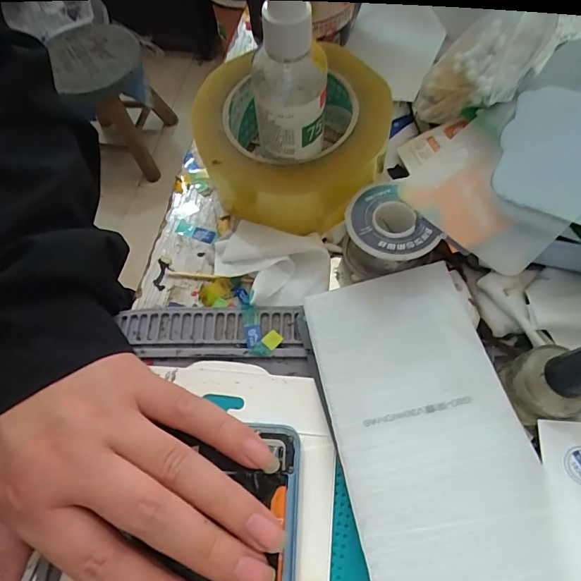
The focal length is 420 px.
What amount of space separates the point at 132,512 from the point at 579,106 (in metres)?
0.28

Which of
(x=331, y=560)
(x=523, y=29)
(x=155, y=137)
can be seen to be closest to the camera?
(x=331, y=560)

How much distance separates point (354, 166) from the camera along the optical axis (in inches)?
9.83

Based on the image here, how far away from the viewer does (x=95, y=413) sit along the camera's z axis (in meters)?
0.19

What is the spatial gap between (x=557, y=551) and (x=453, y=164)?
180 millimetres

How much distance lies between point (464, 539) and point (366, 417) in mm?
61

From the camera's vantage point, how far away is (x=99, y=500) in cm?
17.1

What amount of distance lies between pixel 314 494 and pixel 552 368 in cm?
12.3

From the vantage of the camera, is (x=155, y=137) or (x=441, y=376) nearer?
(x=441, y=376)

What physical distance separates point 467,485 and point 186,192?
0.24 meters

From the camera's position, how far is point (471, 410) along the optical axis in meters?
0.20

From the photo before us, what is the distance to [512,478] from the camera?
17.9 centimetres

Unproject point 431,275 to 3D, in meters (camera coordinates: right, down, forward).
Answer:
(0.080, -0.009, 0.238)

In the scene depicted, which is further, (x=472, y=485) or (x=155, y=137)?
(x=155, y=137)

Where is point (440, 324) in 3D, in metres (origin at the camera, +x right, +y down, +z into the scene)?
(0.078, 0.018, 0.220)

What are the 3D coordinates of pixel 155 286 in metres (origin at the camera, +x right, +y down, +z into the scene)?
(-0.084, -0.002, 0.264)

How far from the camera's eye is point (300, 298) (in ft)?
0.81

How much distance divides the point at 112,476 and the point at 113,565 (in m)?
0.03

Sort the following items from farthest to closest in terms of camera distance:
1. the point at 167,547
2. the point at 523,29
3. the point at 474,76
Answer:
the point at 474,76 → the point at 523,29 → the point at 167,547

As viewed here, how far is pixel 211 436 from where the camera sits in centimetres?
19.5

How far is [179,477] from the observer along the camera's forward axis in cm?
18.1

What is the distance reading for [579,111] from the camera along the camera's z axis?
21.2cm

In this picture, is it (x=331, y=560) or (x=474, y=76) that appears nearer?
(x=331, y=560)
